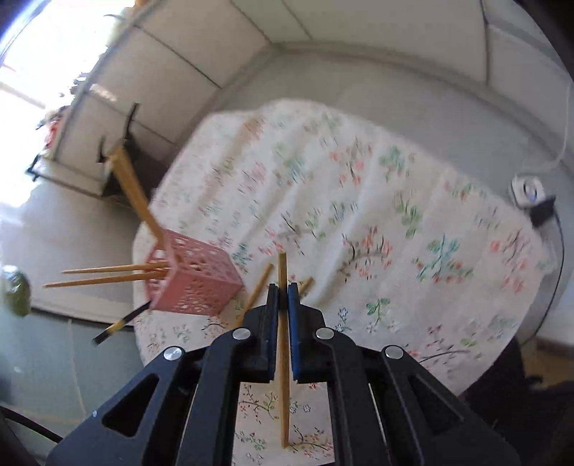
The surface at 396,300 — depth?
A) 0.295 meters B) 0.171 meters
B
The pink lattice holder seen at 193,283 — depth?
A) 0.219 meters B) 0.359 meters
A
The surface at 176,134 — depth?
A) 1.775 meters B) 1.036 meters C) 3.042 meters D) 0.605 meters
B
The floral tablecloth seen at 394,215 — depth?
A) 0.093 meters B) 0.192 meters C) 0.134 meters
B
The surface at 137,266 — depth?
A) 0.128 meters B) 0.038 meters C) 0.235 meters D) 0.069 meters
C
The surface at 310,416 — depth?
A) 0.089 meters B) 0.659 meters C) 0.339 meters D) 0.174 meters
D
